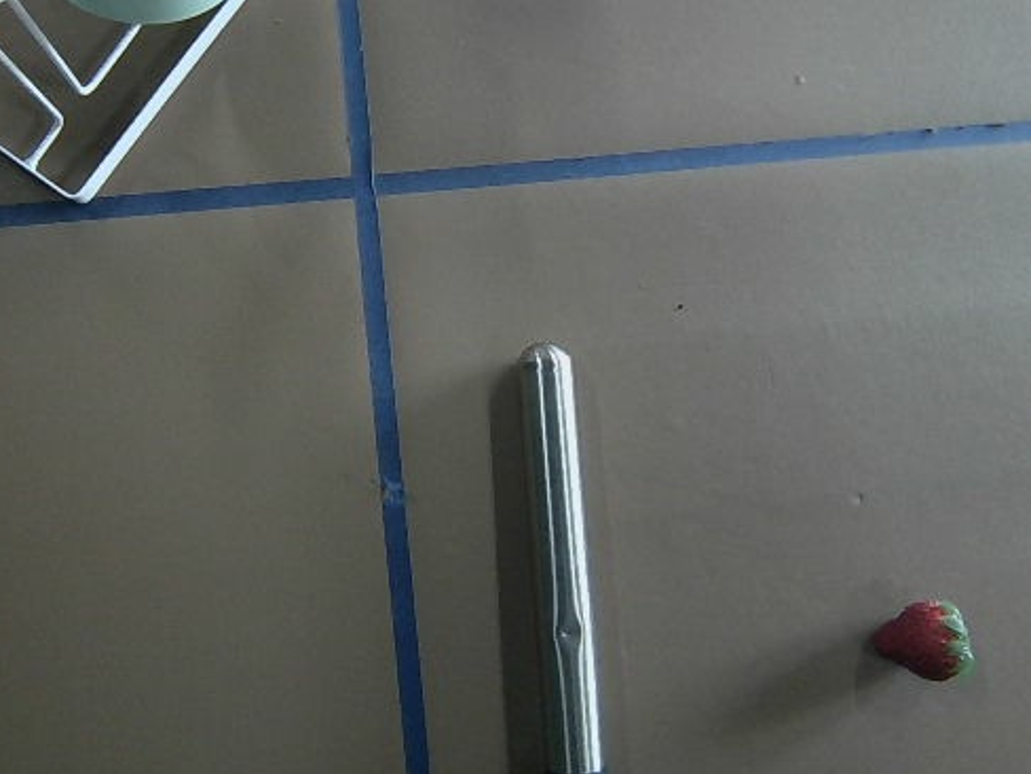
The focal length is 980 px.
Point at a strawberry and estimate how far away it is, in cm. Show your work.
Location: (926, 639)
Edges: (900, 666), (963, 619)
Size in the image = sqrt((963 - 900)^2 + (666 - 619)^2) = 79 px
Real size ≈ 3.2 cm
Depth = focal length * real size / size in the image = 980 * 3.2 / 79 = 39.7 cm
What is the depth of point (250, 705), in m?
0.407
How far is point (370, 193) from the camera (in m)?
0.436
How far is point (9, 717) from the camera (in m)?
0.400
